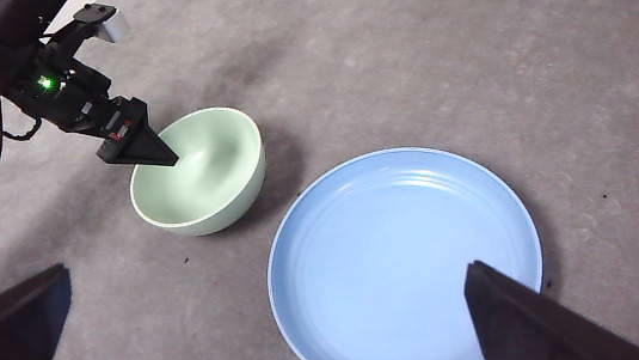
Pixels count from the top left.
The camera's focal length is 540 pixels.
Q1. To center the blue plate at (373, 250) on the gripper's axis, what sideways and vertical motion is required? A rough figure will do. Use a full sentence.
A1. The alignment correction needed for the blue plate at (373, 250) in gripper coordinates is 8 cm to the right and 16 cm down.

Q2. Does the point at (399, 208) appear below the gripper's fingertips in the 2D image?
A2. No.

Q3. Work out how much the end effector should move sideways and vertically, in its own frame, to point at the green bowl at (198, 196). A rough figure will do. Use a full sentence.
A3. Aligning the claw with the green bowl at (198, 196) in the tool frame takes 7 cm to the left and 16 cm down.

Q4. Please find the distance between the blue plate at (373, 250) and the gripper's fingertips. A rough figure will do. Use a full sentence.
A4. Distance from the claw tips to the blue plate is estimated at 32 cm.

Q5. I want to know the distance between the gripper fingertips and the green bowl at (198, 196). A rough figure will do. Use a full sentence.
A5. The distance from the fingertips to the green bowl is 41 cm.

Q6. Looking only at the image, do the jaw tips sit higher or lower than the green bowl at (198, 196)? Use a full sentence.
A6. In the image, the jaw tips appear lower than the green bowl at (198, 196).

